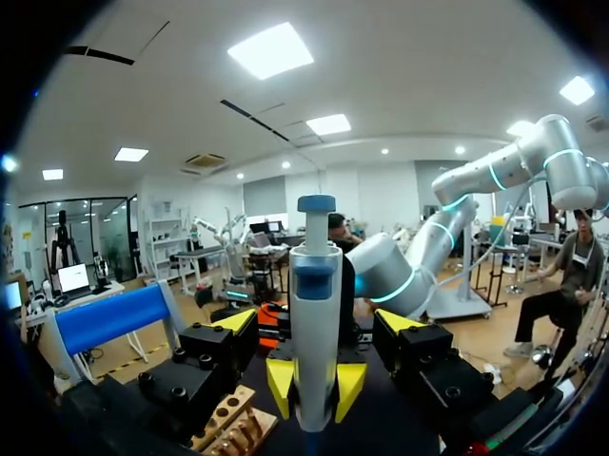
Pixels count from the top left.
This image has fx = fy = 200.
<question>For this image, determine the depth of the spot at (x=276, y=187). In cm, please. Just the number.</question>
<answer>594.3</answer>
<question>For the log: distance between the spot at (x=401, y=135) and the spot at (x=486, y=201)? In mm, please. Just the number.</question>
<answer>3442</answer>
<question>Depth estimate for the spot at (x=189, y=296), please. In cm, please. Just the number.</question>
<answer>292.3</answer>
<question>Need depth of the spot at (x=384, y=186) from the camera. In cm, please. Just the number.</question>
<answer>496.8</answer>
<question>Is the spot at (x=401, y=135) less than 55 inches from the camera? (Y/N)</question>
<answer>N</answer>
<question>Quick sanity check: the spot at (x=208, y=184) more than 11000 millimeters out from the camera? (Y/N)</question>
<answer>N</answer>
